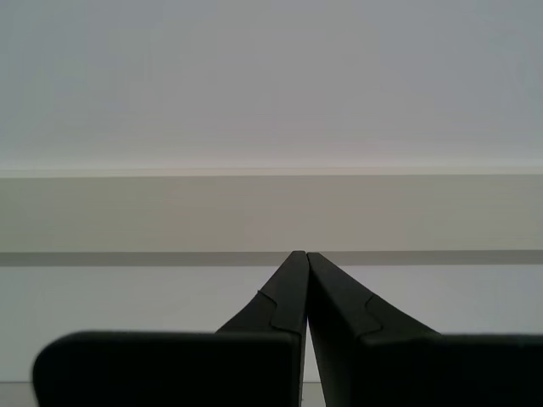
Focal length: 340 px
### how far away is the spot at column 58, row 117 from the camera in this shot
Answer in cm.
27.4 centimeters

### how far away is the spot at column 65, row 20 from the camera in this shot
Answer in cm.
25.1 centimeters

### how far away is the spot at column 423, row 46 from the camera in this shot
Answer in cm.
26.2 centimeters

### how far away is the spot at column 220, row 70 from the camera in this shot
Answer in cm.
27.2 centimeters

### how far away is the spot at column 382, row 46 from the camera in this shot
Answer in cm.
26.2 centimeters

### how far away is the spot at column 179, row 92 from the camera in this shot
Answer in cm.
27.9 centimeters

